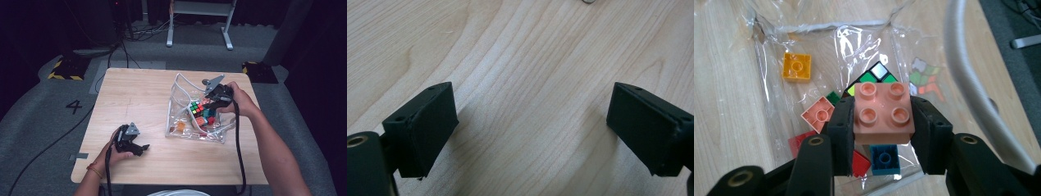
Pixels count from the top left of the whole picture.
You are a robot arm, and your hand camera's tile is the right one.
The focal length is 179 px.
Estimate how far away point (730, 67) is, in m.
0.22
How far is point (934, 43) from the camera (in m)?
0.31
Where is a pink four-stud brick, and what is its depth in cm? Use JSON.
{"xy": [882, 112], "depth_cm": 9.2}
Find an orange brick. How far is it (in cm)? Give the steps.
Pixel: (796, 66)
Edge pixels: (784, 66), (810, 68)
Size in the image = √((810 - 784)² + (68 - 66)²) = 26 px
Real size ≈ 3.2 cm
Depth = focal length × real size / size in the image = 179 × 3.2 / 26 = 22.0 cm
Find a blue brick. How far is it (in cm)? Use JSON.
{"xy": [884, 159], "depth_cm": 21.2}
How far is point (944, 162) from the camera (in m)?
0.07
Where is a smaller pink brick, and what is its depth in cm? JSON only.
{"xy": [817, 115], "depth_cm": 19.3}
